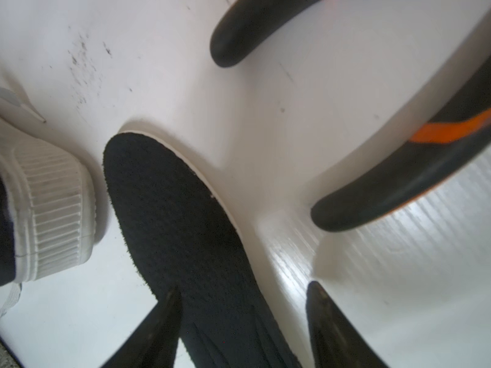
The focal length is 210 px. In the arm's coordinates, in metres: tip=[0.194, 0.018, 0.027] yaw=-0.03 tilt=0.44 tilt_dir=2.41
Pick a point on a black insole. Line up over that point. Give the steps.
Black insole: pixel (176, 222)
Spot straight below the gripper: (252, 273)
Error right in the picture ≈ -0.043 m
Error up in the picture ≈ 0.024 m
Picture right, in the arm's axes = (cos(yaw), sin(yaw)) = (cos(-0.03), sin(-0.03)) = (1.000, -0.030)
Picture up, in the arm's axes = (-sin(yaw), cos(yaw)) = (0.030, 1.000)
Move = error right × picture right + error up × picture up = -0.043 × (1.000, -0.030) + 0.024 × (0.030, 1.000) = (-0.042, 0.025) m
New position = tip + move = (0.194, 0.018) + (-0.042, 0.025) = (0.152, 0.043) m
Distance to move = √((-0.042)² + 0.025²) = 0.049 m
Lined up before the move (within 0.02 m)? 0.049 ≥ 0.02, so no
